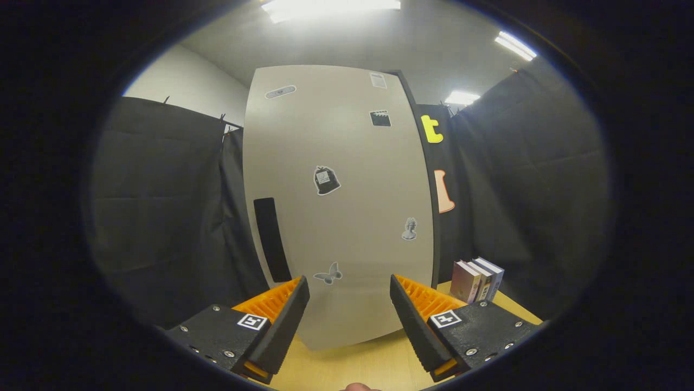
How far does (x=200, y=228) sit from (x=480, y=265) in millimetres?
1366

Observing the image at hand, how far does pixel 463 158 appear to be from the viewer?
40.62 inches

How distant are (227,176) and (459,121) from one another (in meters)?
1.701

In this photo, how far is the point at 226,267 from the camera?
0.818 metres

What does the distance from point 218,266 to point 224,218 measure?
0.354 metres

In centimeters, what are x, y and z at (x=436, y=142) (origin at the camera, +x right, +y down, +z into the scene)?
(59.6, -48.2, 108.1)

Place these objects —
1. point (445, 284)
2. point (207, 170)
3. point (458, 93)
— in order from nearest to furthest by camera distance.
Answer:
point (445, 284) < point (207, 170) < point (458, 93)

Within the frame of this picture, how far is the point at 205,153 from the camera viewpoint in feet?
2.812

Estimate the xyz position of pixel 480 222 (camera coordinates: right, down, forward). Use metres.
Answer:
(0.834, 0.150, 0.924)

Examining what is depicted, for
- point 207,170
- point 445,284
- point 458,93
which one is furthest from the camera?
point 458,93

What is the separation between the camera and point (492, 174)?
823 mm

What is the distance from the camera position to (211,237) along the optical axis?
80.0 cm

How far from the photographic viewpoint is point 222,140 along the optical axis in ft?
3.338

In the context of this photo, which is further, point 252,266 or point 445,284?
point 252,266

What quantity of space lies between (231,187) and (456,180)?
1.487 meters

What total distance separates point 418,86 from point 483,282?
2.482 meters

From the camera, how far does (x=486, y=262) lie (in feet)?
1.552

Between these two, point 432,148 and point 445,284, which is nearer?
point 445,284

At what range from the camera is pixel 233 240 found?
89.9 cm

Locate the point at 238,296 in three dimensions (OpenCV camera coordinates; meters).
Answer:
(-0.712, 0.677, 0.792)

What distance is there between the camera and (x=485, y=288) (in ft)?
1.248

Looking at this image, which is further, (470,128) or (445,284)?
(470,128)

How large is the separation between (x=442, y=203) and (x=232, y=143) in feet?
5.162
